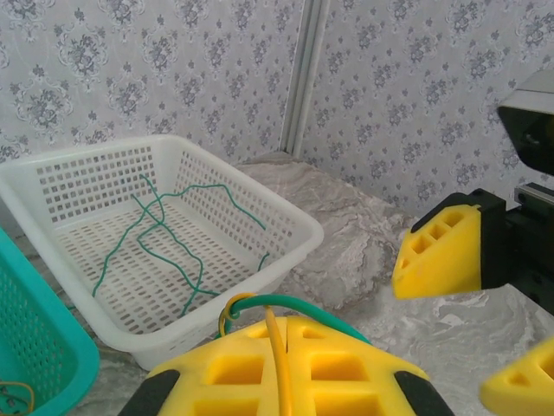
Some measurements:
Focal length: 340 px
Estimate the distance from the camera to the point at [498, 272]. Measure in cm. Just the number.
20.6
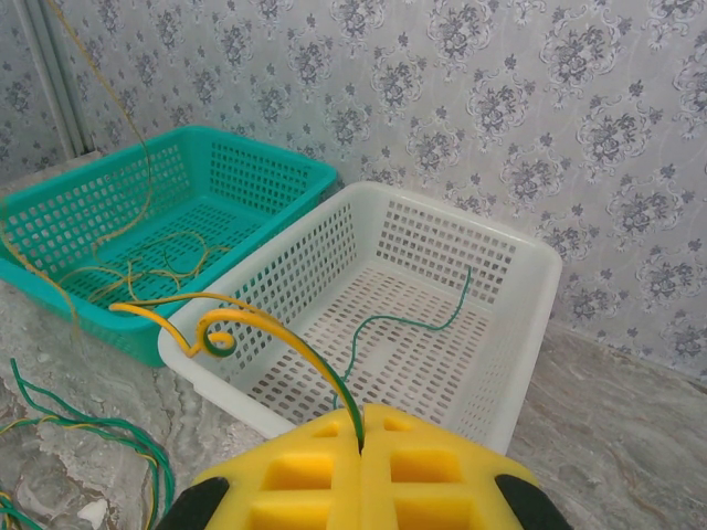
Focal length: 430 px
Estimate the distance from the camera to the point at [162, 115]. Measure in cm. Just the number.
68.5
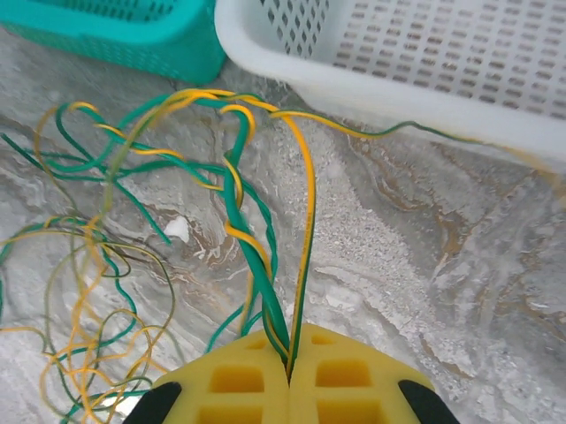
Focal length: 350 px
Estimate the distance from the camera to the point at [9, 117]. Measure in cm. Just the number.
31.1
